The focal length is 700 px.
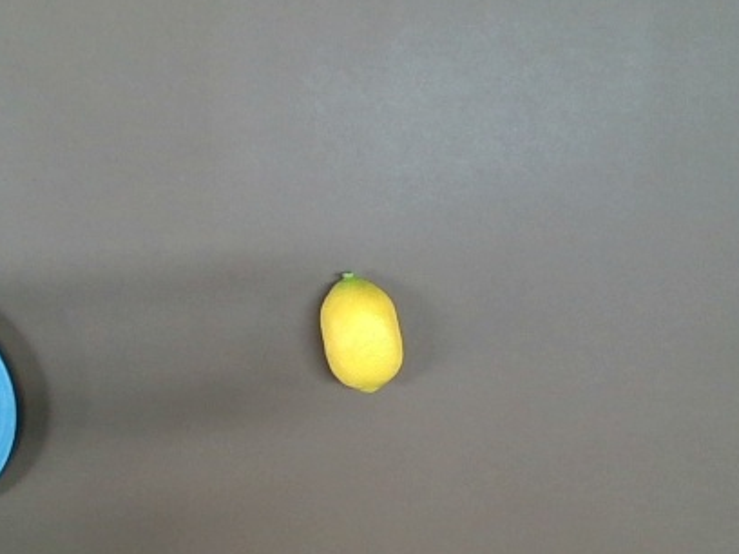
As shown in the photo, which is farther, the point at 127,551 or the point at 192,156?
the point at 127,551

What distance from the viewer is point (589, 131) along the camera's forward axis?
0.555 m

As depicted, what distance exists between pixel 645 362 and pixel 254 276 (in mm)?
326

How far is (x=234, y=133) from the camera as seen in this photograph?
0.545 metres

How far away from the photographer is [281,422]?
1.900 ft

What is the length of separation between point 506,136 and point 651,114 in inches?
4.34

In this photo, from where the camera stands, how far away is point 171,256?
55.6 cm

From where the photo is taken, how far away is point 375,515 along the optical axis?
0.594m

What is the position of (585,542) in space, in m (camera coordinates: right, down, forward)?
(0.188, 0.231, 0.604)

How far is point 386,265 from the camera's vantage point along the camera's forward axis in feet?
1.851

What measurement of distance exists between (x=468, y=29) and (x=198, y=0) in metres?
0.202

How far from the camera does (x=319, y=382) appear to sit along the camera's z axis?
0.576 metres

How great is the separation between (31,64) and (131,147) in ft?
0.318

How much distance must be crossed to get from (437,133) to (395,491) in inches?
11.71

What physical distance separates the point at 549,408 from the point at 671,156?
21.8cm

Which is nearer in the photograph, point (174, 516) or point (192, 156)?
point (192, 156)

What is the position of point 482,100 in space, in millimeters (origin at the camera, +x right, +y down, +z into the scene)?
(85, -133, 549)

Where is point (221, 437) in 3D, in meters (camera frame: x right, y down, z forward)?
(-0.125, 0.136, 0.579)

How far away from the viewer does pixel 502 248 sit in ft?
1.857

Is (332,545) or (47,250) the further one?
(332,545)

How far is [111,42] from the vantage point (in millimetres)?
532
